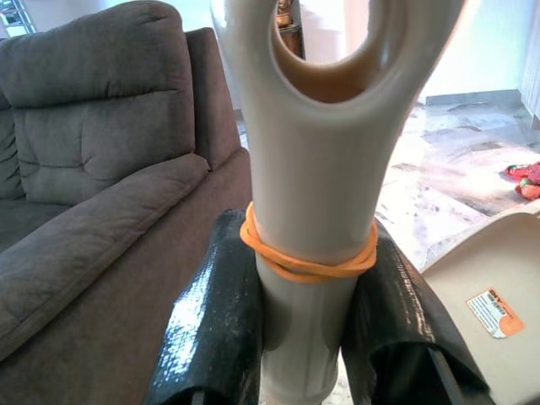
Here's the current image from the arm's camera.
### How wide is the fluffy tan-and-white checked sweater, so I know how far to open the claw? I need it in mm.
No fluffy tan-and-white checked sweater visible.

